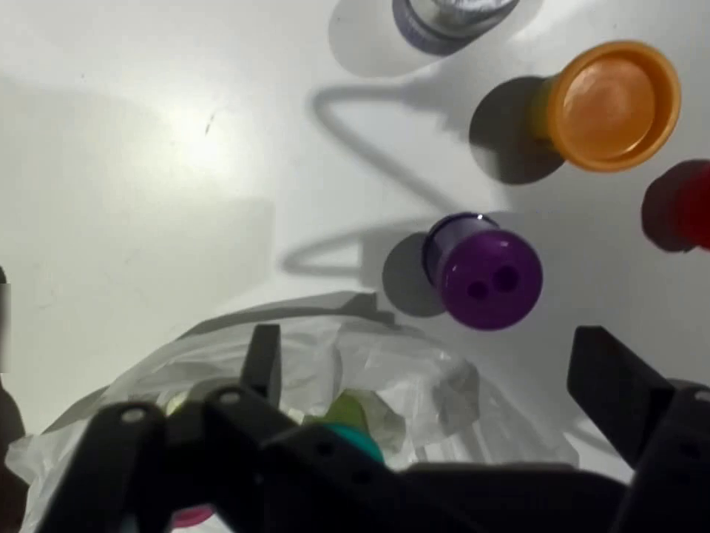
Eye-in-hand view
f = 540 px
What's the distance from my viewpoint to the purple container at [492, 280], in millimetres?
About 239mm.
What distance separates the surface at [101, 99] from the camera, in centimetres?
About 27.2cm.
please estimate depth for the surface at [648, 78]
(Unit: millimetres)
It's 228mm away.
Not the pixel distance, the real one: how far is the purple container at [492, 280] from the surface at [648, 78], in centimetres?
10.3cm
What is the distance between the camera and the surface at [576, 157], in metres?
The depth is 0.230m.
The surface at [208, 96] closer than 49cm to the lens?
yes
